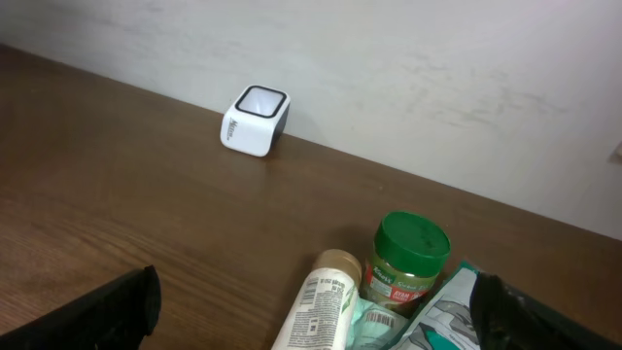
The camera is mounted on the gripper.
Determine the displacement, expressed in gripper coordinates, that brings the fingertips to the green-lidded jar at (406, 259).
Right by 8.3 centimetres, down by 10.5 centimetres, forward by 14.2 centimetres

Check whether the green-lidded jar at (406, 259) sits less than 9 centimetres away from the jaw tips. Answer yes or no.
No

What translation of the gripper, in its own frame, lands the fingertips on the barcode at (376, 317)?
Right by 5.8 centimetres, down by 15.1 centimetres, forward by 12.2 centimetres

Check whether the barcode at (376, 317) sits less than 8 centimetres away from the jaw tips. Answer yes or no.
No

